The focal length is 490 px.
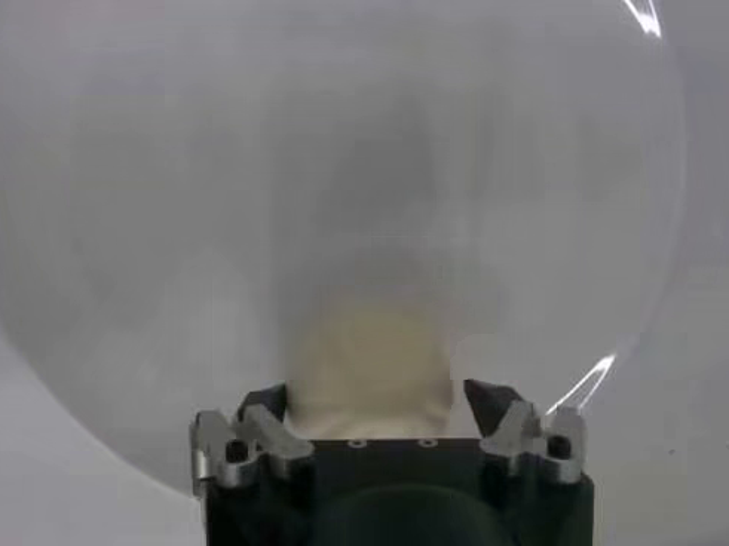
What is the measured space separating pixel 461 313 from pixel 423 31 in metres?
0.131

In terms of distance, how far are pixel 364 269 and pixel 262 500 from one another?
118 mm

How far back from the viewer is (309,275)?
22.6cm

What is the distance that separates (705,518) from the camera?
0.300m

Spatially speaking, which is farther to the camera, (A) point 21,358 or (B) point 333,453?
(A) point 21,358

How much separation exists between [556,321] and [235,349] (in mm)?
160

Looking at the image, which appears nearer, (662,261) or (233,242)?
(233,242)

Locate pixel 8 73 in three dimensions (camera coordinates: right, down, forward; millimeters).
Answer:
(-133, -74, 182)

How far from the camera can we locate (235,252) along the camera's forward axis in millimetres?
217

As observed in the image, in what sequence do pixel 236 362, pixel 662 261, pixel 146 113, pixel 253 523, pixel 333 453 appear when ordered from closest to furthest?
pixel 253 523 → pixel 333 453 → pixel 146 113 → pixel 236 362 → pixel 662 261

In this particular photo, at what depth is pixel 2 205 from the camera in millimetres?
188

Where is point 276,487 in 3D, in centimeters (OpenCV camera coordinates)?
(-2.6, 6.3, 14.3)

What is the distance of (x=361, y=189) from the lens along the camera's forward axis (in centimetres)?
22.5

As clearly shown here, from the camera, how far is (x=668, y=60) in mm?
247

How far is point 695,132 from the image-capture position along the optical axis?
26.5cm

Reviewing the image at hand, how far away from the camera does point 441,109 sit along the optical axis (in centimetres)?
22.6

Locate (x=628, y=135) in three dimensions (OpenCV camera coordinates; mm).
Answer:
(130, -67, 242)

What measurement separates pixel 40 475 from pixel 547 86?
0.293 m

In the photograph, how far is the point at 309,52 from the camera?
0.692ft

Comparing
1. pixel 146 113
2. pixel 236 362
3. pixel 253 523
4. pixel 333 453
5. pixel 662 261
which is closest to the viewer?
pixel 253 523

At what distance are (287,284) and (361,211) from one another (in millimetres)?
47

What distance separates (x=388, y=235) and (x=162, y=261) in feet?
0.330
